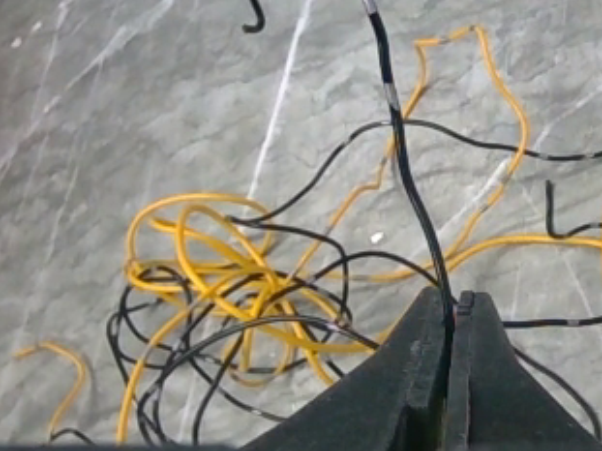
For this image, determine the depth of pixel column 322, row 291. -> ~26 centimetres.
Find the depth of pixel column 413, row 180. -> ~26 centimetres.
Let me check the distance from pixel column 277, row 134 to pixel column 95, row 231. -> ~8 centimetres.
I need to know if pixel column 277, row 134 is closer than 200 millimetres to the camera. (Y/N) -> N.
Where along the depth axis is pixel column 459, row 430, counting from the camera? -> ~8 centimetres.
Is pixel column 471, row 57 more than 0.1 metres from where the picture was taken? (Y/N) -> Y.
